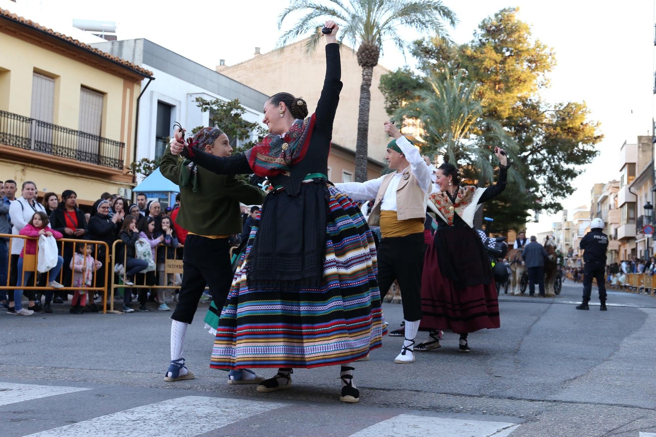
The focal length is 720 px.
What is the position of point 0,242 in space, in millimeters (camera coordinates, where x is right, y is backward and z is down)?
(-4479, -9820, 323)

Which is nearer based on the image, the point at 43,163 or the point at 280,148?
the point at 280,148

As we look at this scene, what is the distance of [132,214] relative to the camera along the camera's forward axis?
39.5ft

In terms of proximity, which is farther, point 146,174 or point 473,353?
point 146,174

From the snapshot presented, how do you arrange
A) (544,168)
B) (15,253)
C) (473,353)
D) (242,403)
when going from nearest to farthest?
(242,403) → (473,353) → (15,253) → (544,168)

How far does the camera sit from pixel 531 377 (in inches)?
212

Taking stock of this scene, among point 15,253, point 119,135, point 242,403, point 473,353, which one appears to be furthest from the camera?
point 119,135

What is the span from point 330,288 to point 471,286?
317 cm

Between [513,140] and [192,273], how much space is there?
95.5 feet

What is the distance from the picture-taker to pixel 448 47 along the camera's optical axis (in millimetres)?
23359

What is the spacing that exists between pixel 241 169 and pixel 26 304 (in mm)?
8495

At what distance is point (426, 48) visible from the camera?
125 feet

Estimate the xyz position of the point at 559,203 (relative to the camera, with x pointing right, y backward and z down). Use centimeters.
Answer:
(1217, -3784, -78)

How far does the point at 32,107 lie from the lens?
77.1 feet

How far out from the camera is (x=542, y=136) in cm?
3700

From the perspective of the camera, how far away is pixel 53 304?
12008 millimetres

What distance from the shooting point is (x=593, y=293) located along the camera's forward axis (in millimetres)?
28422

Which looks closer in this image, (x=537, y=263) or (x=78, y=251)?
(x=78, y=251)

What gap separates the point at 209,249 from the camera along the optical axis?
16.0 ft

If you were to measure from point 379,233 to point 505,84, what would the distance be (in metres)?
28.7

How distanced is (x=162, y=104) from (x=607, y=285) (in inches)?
1495

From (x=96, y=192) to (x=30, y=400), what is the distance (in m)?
22.9

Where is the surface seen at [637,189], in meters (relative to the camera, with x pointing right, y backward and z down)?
(27.93, -64.81, -2.60)
